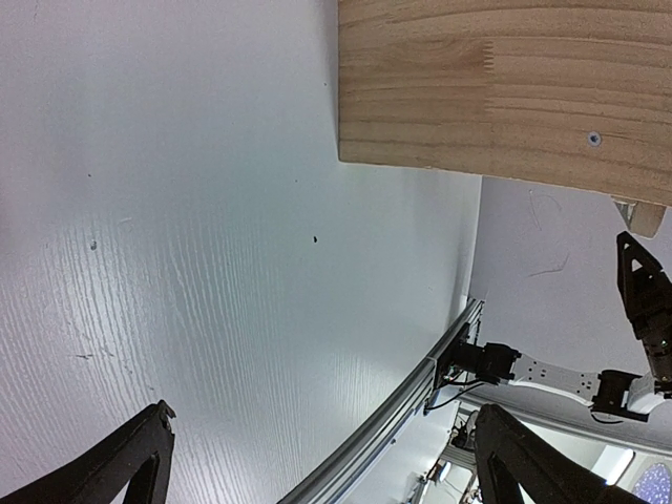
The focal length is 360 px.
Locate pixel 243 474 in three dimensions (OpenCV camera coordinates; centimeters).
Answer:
(-7.8, 21.2, 27.9)

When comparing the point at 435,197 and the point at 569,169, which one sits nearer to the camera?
the point at 569,169

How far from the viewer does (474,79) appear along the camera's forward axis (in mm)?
222

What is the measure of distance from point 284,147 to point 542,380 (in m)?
0.657

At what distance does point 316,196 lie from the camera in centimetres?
29.7

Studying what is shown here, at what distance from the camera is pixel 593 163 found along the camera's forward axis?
0.186 meters

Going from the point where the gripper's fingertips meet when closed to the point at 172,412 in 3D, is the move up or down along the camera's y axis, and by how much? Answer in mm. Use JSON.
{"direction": "down", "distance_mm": 61}

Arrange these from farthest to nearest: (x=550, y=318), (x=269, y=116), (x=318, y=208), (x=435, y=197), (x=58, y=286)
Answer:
1. (x=550, y=318)
2. (x=435, y=197)
3. (x=318, y=208)
4. (x=269, y=116)
5. (x=58, y=286)

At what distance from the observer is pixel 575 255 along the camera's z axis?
0.696 m

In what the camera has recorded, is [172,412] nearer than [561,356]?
Yes

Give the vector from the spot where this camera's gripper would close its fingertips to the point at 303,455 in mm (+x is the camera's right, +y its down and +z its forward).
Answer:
(-26, 185, 265)

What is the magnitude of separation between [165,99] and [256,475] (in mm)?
329

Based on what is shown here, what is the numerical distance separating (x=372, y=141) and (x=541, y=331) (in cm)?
77.8

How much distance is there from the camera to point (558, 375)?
22.61 inches

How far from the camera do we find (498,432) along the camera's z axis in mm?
78

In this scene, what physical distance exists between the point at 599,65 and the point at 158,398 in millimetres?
361

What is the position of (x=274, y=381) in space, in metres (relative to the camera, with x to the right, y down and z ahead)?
(-0.045, 0.119, 0.294)

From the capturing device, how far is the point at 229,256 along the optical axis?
234 millimetres

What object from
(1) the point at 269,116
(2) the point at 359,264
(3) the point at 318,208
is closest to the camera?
(1) the point at 269,116

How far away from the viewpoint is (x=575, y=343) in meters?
0.738

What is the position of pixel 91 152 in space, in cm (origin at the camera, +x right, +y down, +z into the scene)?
(-11.7, -4.6, 14.8)

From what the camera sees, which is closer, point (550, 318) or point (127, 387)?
point (127, 387)

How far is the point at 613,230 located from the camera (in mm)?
628

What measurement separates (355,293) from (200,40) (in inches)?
11.08

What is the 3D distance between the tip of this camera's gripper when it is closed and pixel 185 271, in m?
0.148

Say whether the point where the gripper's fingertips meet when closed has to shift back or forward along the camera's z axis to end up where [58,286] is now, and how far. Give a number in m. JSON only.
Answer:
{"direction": "forward", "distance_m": 0.051}

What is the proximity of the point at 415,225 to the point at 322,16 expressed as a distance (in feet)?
0.975
